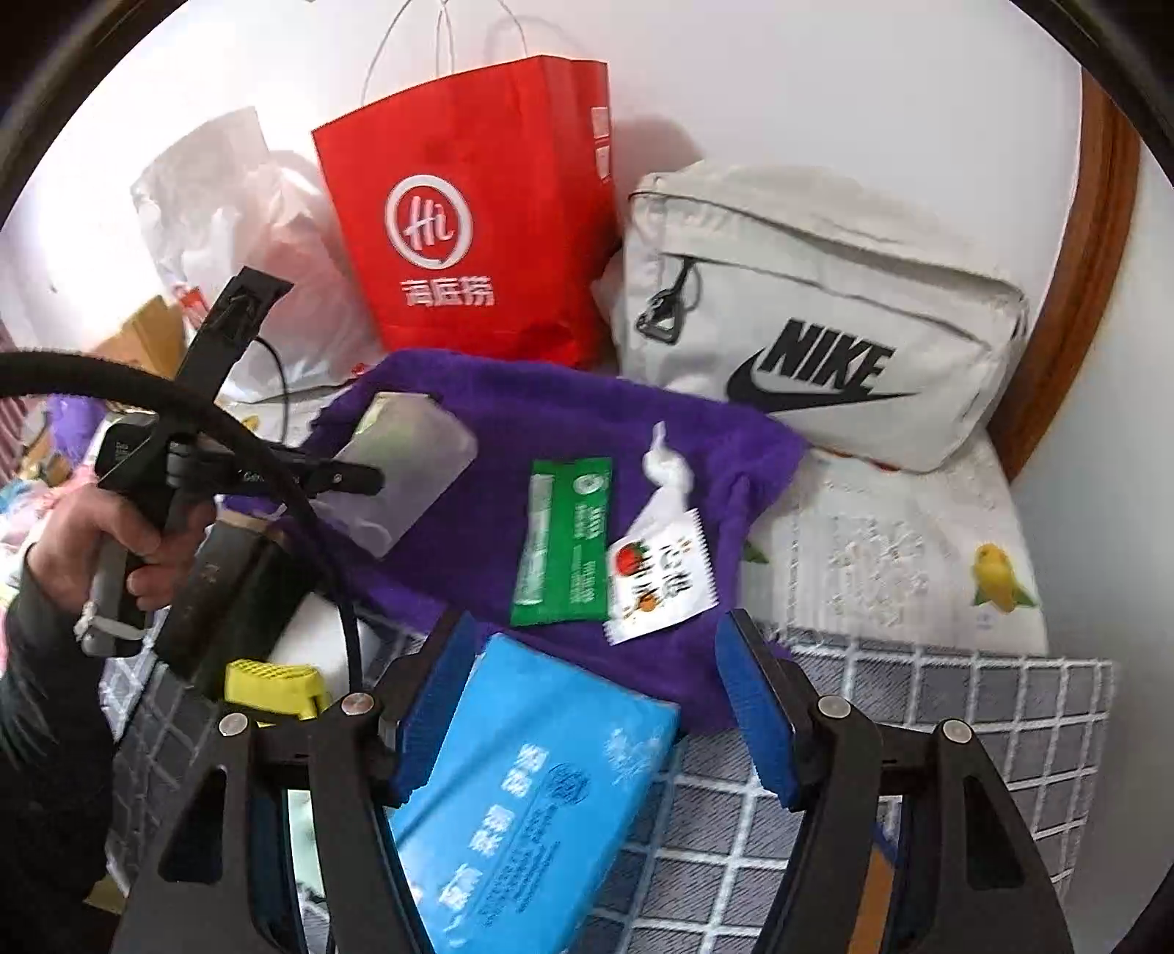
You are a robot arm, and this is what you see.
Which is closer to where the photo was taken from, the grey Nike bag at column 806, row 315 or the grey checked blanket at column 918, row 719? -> Closer: the grey checked blanket
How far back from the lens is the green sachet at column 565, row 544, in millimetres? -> Its depth is about 273 mm.
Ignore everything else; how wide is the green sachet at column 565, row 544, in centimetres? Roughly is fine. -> Maybe 5 cm.
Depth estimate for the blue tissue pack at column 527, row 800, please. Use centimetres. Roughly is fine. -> Somewhere near 14 cm.
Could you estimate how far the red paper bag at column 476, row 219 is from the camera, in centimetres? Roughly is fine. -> It's roughly 28 cm from the lens.
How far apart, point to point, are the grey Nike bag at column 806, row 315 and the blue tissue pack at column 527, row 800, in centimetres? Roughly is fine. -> Looks like 31 cm.
